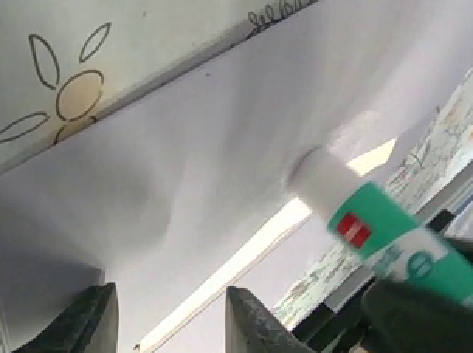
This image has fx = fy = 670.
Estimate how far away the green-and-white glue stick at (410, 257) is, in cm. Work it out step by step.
True span ≈ 1.7 cm
Edge pixels: (393, 279), (432, 231)
Span in pixels = sqrt((432 - 393)^2 + (279 - 231)^2) = 62 px
Distance = focal length * true span / span in pixels = 670 * 1.7 / 62 = 18.4 cm
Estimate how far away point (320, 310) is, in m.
0.396
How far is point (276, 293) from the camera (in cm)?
27.7
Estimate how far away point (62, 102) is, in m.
0.101
